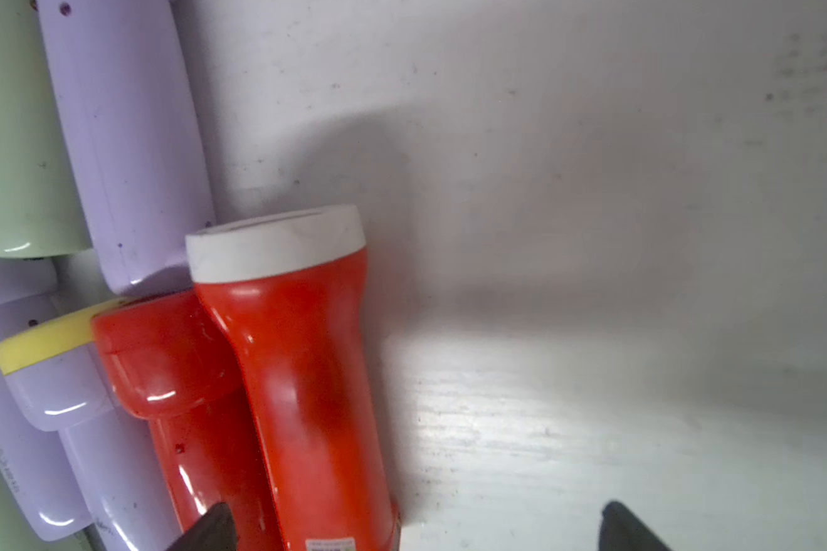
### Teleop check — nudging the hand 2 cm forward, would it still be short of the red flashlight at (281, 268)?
yes

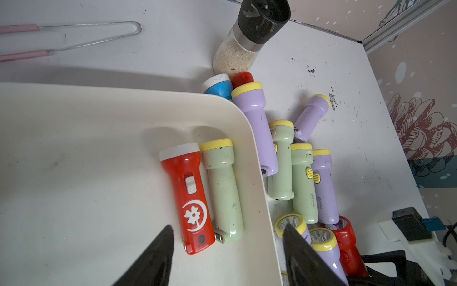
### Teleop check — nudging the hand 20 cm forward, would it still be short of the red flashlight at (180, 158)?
no

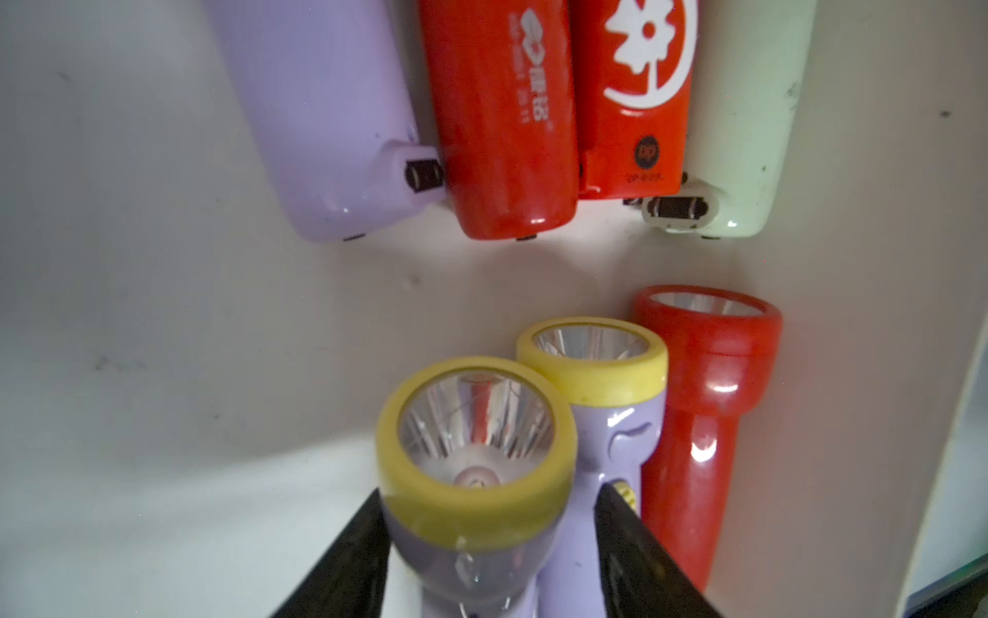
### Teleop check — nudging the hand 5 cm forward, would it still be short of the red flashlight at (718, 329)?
no

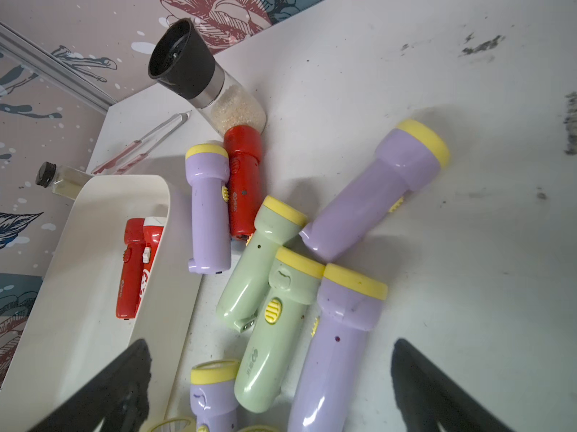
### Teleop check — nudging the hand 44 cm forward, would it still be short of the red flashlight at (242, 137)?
no

